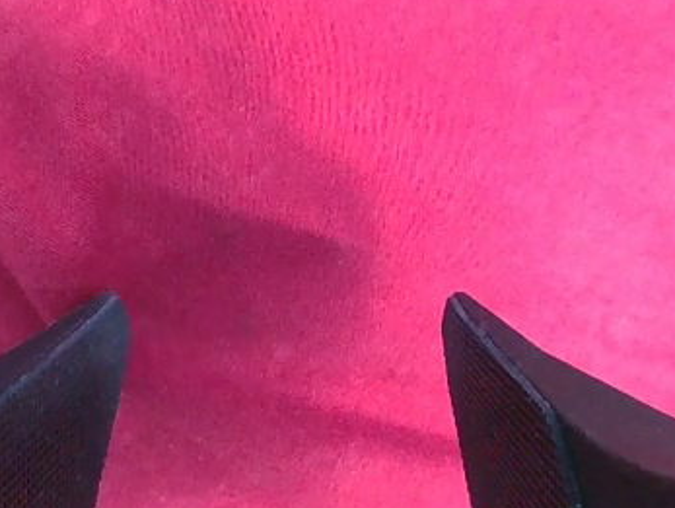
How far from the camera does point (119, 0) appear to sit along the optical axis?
0.138 m

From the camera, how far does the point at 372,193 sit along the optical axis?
166mm

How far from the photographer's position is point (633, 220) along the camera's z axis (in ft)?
0.630

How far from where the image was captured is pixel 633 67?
18.0cm

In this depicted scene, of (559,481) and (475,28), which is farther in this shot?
(475,28)

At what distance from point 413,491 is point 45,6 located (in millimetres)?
138

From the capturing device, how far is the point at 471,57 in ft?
0.543

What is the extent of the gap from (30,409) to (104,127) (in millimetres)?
62

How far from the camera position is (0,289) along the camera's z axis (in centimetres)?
14.5

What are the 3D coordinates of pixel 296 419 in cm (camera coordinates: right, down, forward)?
(-0.9, 3.7, 17.4)

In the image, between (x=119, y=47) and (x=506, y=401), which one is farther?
(x=119, y=47)

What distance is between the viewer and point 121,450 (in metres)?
0.162

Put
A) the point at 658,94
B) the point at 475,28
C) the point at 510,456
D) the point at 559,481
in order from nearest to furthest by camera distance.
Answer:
the point at 559,481
the point at 510,456
the point at 475,28
the point at 658,94

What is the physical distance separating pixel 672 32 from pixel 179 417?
0.145 meters

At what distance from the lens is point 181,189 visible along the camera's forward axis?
152mm

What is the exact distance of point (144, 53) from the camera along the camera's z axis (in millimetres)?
142

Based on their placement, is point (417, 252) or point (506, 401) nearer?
point (506, 401)

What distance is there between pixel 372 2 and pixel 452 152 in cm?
3.8

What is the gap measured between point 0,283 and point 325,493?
0.289ft

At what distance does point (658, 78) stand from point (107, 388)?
14.4 cm

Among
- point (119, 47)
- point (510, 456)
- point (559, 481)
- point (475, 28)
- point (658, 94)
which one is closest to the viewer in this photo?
point (559, 481)

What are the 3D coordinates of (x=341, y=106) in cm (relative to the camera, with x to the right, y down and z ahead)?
(0.1, -3.1, 15.8)

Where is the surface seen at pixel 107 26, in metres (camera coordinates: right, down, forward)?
(-0.043, -0.042, 0.138)
